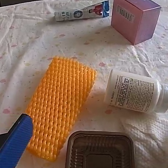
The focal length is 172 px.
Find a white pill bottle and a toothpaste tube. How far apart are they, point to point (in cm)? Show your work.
White pill bottle: at (136, 91), depth ≈ 19.9 cm
Toothpaste tube: at (82, 13), depth ≈ 35.4 cm
Difference across the image ≈ 16.7 cm
Depth difference = 35.4 - 19.9 = 15.5 cm
Total distance = √(difference across the image² + depth difference²) = √(16.7² + 15.5²) = 22.8 cm
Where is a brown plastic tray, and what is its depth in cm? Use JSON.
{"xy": [100, 164], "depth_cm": 17.6}
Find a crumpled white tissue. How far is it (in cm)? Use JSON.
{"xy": [151, 141], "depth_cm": 18.5}
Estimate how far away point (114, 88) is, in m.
0.201
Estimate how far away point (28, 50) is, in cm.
28.6
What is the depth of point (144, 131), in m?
0.196
